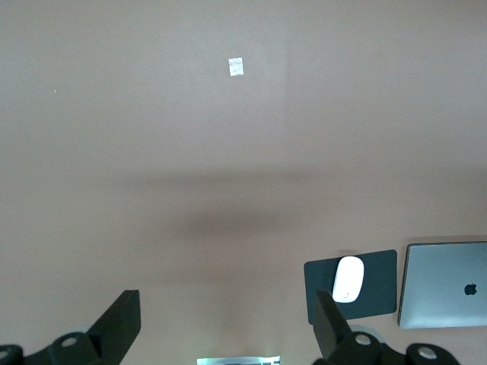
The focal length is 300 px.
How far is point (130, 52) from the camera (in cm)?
51.9
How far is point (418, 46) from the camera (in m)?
0.538
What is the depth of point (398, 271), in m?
0.651
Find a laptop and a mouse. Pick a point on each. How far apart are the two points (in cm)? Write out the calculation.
Laptop: at (444, 294), depth ≈ 66.1 cm
Mouse: at (348, 277), depth ≈ 63.4 cm
Offset in the image plane ≈ 23.0 cm
Depth offset = 66.1 - 63.4 = 2.7 cm
Distance = √(offset in the image plane² + depth offset²) = √(23.0² + 2.7²) = 23.2 cm
